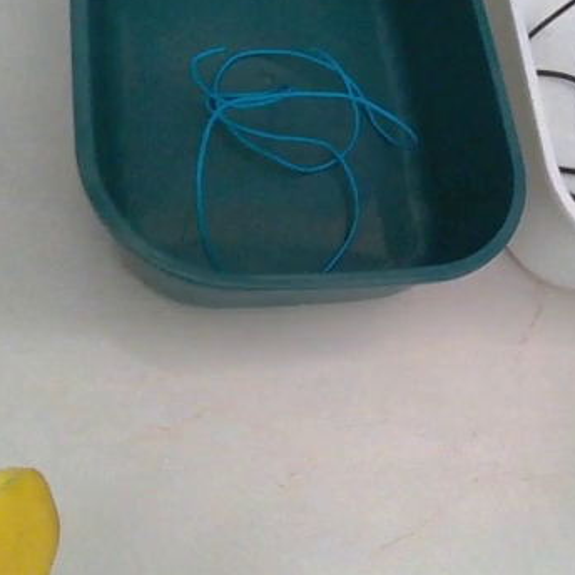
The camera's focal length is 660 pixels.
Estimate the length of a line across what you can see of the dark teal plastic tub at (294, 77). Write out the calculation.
Real size ≈ 16.1 cm
Opposite edges: (75, 82), (499, 74)
Size in the image = √((499 - 75)² + (82 - 74)²) = 424 px
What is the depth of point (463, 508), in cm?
27.1
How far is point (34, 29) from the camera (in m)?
0.277
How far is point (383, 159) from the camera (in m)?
0.313
